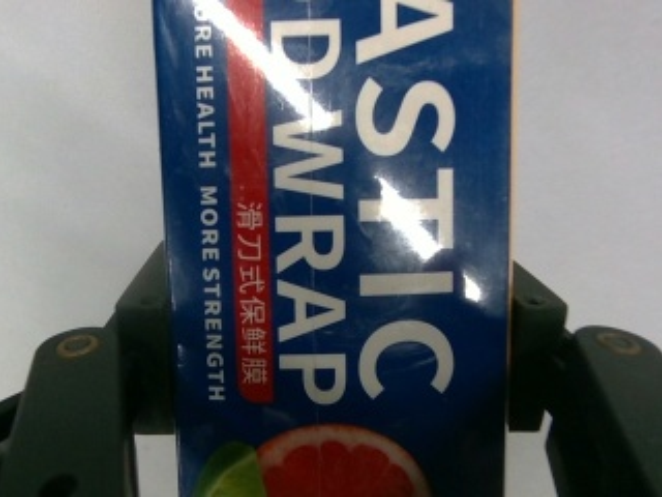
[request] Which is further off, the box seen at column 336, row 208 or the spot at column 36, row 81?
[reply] the spot at column 36, row 81
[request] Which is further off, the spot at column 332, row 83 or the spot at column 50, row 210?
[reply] the spot at column 50, row 210
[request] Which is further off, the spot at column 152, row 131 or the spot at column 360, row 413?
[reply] the spot at column 152, row 131
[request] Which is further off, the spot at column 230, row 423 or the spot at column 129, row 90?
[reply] the spot at column 129, row 90
